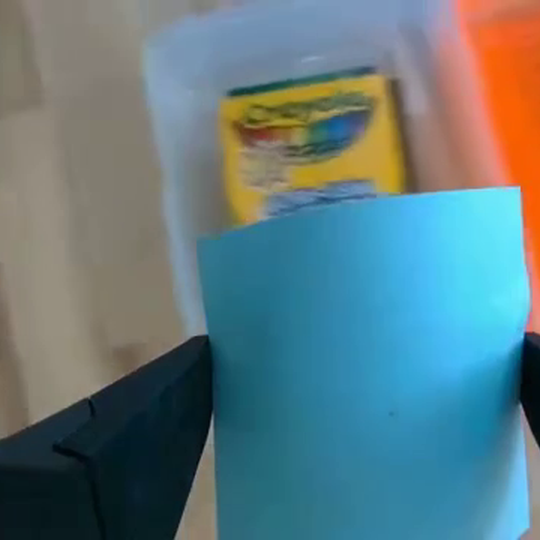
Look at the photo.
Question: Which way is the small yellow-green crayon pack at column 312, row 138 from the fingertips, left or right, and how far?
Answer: 0.017 metres left.

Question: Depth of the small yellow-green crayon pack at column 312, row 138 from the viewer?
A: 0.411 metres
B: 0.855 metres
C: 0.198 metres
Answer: C

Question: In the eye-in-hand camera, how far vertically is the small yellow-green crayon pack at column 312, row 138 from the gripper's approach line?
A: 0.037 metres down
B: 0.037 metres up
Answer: B

